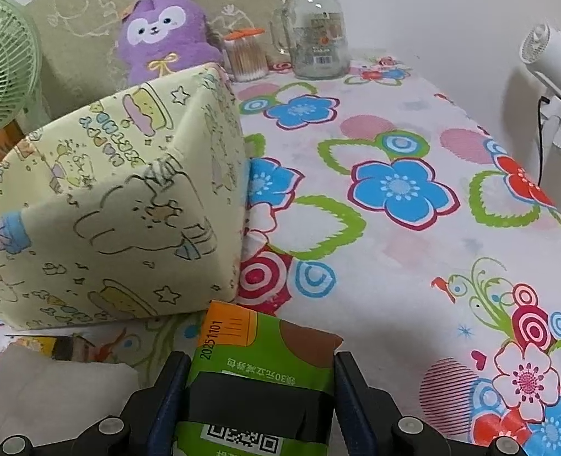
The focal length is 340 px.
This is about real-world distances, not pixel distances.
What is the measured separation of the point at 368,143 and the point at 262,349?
0.764ft

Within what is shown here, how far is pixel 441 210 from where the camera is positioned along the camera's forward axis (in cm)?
21.5

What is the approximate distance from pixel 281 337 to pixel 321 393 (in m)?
0.024

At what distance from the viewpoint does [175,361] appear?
10.1cm

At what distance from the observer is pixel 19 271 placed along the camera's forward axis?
0.473 ft

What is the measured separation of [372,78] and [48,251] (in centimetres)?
42.3

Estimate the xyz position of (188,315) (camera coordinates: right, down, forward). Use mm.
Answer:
(-54, 50, 188)

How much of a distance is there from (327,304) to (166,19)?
45.1 cm

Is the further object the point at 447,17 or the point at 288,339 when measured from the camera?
the point at 447,17

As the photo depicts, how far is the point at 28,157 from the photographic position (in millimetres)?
242

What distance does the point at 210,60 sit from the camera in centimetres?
43.1

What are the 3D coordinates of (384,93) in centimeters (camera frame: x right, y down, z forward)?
(12.5, -16.4, 37.2)

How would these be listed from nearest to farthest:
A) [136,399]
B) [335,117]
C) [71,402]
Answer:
1. [136,399]
2. [71,402]
3. [335,117]

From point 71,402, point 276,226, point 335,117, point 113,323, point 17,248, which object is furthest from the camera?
point 335,117

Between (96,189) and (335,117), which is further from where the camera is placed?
(335,117)

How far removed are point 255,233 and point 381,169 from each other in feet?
0.372

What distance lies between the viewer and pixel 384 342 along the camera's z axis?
15.5cm

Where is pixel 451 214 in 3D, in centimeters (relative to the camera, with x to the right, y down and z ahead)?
(11.6, -1.2, 21.1)

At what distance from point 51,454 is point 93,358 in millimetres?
134

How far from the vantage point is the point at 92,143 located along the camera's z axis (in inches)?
10.02

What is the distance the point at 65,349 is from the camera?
155mm

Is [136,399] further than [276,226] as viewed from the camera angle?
No

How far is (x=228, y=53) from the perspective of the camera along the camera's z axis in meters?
0.463
